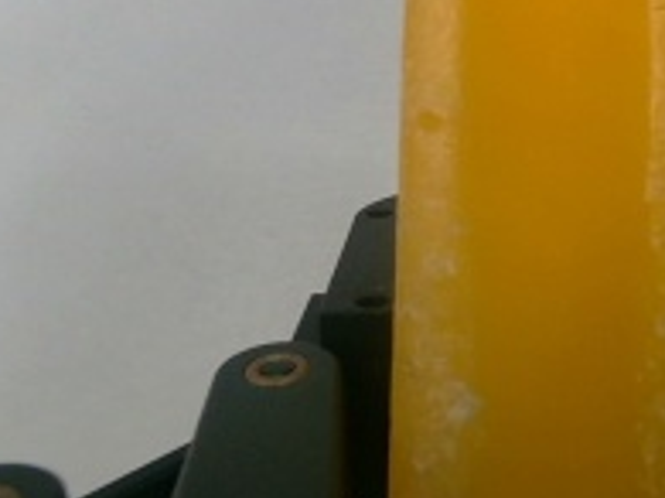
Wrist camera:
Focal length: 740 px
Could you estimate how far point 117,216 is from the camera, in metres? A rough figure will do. 0.19 metres
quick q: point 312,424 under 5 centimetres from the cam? no
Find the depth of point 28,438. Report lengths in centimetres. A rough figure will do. 18 centimetres
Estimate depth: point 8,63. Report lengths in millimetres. 206 millimetres
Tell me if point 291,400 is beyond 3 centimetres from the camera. yes
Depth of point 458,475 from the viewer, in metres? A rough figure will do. 0.07 metres
